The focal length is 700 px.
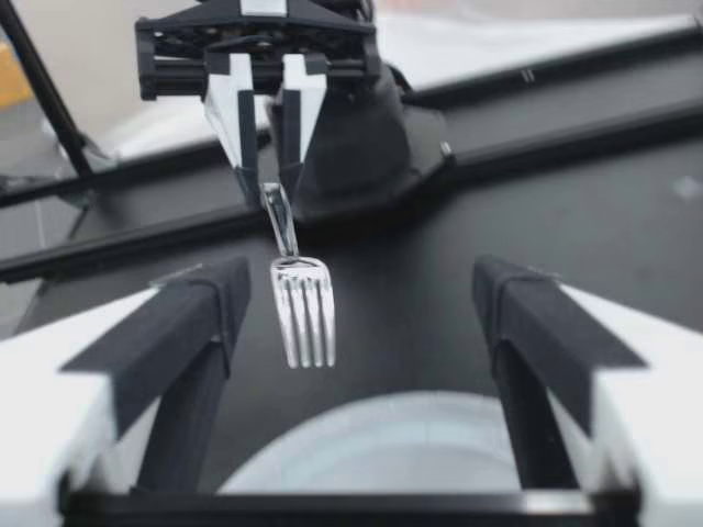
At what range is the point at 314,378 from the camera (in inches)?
19.38

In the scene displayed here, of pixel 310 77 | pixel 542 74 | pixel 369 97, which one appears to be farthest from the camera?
pixel 542 74

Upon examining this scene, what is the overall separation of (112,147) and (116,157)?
0.055ft

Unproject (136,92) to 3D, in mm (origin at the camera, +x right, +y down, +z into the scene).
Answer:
(-258, -221, 856)

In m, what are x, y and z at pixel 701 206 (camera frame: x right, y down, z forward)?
(0.274, -0.052, 0.542)

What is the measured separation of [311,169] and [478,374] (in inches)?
10.58

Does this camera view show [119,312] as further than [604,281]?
No

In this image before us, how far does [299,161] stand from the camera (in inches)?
15.34

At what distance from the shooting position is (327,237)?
0.634 metres

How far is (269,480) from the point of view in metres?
0.407

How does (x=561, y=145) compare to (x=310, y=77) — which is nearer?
(x=310, y=77)

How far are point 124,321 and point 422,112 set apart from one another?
2.212 ft

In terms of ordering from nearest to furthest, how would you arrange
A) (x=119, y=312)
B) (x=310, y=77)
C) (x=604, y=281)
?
(x=119, y=312) < (x=310, y=77) < (x=604, y=281)

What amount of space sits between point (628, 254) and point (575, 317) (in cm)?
47.1

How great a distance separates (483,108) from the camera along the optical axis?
0.761 meters

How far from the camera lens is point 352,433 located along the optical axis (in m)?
0.424

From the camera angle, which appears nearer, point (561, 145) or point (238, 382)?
point (238, 382)

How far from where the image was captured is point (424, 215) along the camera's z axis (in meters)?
0.625

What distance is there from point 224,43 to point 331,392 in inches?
9.21

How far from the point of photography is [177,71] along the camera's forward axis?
397mm

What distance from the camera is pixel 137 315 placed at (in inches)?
3.47

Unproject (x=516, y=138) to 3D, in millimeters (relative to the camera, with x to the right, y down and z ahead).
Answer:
(166, -132, 688)

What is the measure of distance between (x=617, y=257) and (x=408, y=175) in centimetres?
20.3
